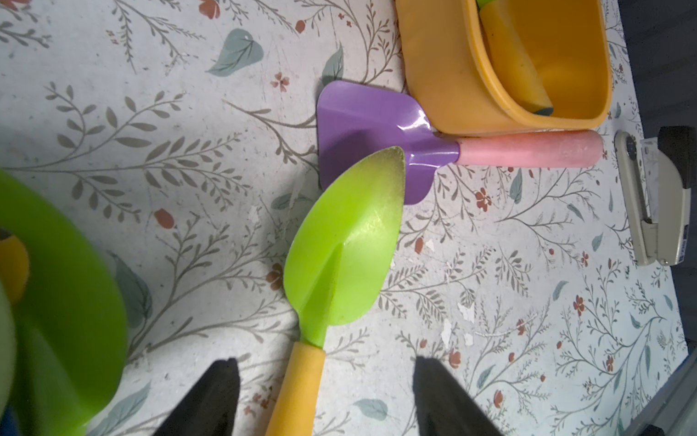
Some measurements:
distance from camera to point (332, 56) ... 0.19 meters
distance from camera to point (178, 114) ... 0.14 meters
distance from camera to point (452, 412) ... 0.08 meters
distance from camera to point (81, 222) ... 0.12 meters
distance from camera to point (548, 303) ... 0.30 meters
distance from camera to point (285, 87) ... 0.17 meters
